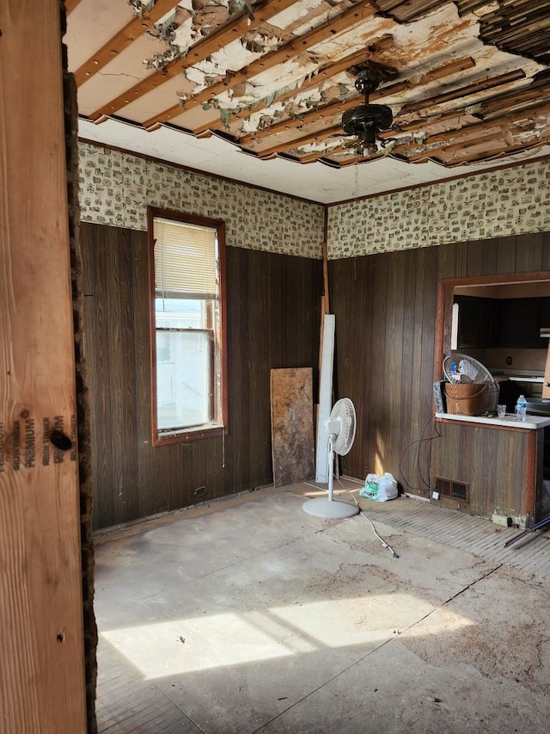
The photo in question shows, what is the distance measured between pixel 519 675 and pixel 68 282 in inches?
107

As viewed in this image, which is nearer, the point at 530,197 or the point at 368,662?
the point at 368,662

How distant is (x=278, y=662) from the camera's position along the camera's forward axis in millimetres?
2416

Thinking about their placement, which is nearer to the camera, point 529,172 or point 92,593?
point 92,593

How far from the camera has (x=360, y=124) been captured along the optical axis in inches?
111

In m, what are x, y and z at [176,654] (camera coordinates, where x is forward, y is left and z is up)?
(2.46, 0.50, -1.46)

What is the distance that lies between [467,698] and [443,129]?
11.3 ft

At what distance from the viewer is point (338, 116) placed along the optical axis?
3279 mm

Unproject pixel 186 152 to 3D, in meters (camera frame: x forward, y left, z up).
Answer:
(3.98, 0.72, 1.76)

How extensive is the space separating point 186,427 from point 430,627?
104 inches

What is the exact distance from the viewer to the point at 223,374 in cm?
468

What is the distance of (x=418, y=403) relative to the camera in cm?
485

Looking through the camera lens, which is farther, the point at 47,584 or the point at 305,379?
the point at 305,379

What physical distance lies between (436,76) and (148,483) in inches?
143

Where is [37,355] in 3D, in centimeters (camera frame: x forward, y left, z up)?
(70, 34, 2)

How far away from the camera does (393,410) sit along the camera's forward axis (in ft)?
16.6

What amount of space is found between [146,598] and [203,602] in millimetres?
360

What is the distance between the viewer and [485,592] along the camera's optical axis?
3.07 meters

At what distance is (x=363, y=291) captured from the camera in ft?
17.3

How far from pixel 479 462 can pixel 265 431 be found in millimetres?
2107

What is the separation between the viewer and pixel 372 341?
5211 mm

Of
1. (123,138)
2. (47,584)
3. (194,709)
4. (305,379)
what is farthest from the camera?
(305,379)

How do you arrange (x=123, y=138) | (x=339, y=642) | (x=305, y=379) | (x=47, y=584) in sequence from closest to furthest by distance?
(x=47, y=584) < (x=339, y=642) < (x=123, y=138) < (x=305, y=379)
